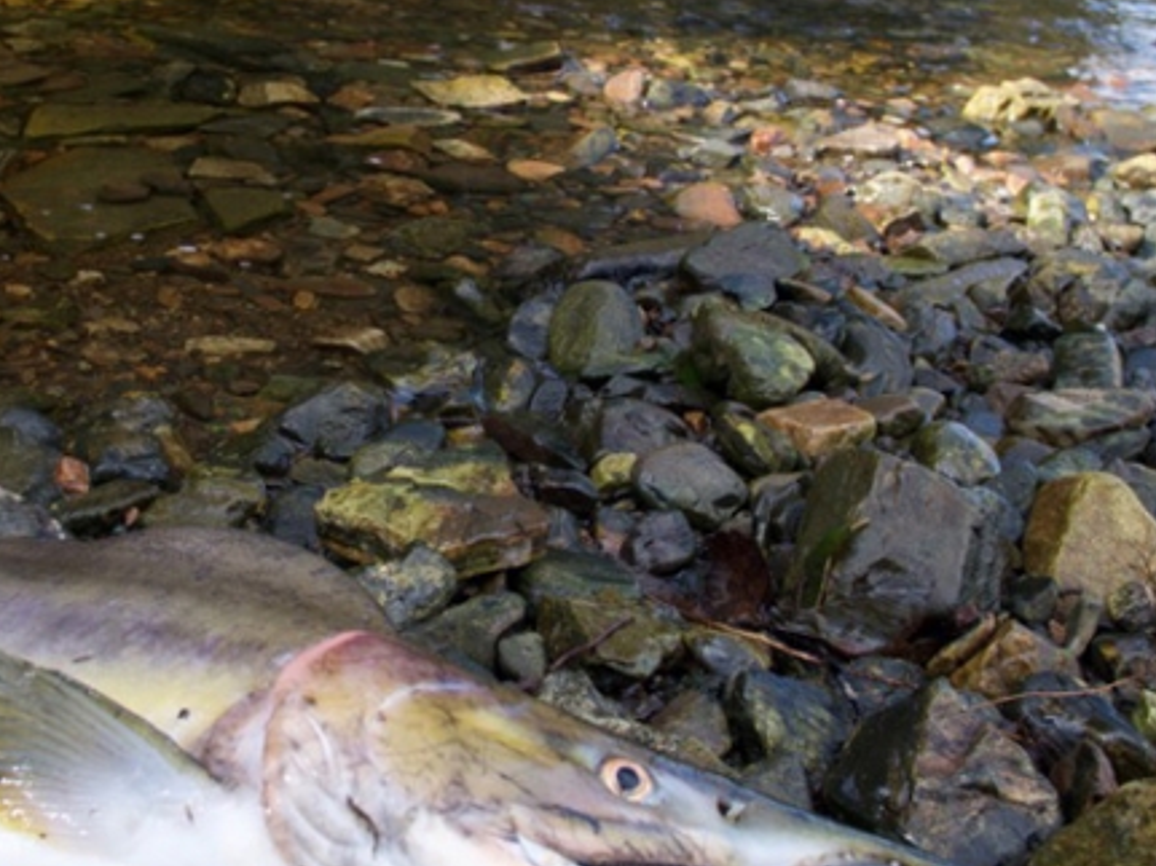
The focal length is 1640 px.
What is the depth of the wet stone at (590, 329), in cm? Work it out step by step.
Edges: (594, 279), (594, 379)
Physical size ≈ 4.7 cm
Size in the image = 379 − 279 = 100 px
Depth = focal length × physical size / size in the image = 1640 × 4.7 / 100 = 77.1 cm
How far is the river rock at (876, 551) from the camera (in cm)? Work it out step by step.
Edges: (788, 557), (999, 557)
Physical size ≈ 7.4 cm
Size in the image = 999 − 788 = 211 px
Depth = focal length × physical size / size in the image = 1640 × 7.4 / 211 = 57.5 cm
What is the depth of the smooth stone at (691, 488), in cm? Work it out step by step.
Edges: (637, 460), (748, 501)
Physical size ≈ 4.6 cm
Size in the image = √((748 − 637)² + (501 − 460)²) = 118 px
Depth = focal length × physical size / size in the image = 1640 × 4.6 / 118 = 63.9 cm
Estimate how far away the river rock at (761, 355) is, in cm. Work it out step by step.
Edges: (692, 355), (814, 355)
Physical size ≈ 5.5 cm
Size in the image = 814 − 692 = 122 px
Depth = focal length × physical size / size in the image = 1640 × 5.5 / 122 = 73.9 cm
